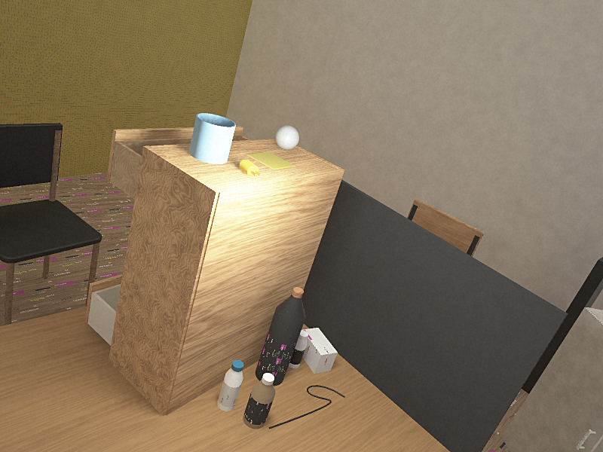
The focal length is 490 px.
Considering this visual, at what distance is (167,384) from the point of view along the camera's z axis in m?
1.202

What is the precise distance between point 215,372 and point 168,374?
0.173 metres

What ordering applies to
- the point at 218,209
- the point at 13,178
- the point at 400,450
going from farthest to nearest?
the point at 13,178 > the point at 400,450 > the point at 218,209

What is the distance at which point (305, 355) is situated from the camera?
62.22 inches

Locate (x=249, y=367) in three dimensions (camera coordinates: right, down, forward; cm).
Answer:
(-15.7, 42.4, 148.4)

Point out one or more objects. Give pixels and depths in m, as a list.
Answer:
- bottle (231, 386): 1.275 m
- mug (212, 138): 1.094 m

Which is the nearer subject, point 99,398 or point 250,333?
point 99,398

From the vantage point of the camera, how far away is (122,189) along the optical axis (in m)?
1.213

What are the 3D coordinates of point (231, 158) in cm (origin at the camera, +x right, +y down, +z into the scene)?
(-17.0, -16.2, 119.0)

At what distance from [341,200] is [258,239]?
756 millimetres

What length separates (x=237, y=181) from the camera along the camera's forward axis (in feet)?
3.499

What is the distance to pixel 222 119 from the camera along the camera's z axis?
3.814 feet

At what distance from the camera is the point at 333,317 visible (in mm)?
1983

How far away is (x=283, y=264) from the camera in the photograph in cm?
134.7

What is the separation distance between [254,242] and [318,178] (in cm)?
24.4

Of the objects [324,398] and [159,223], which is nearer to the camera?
[159,223]

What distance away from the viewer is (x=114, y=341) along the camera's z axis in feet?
4.306

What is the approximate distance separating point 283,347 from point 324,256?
65.2 centimetres
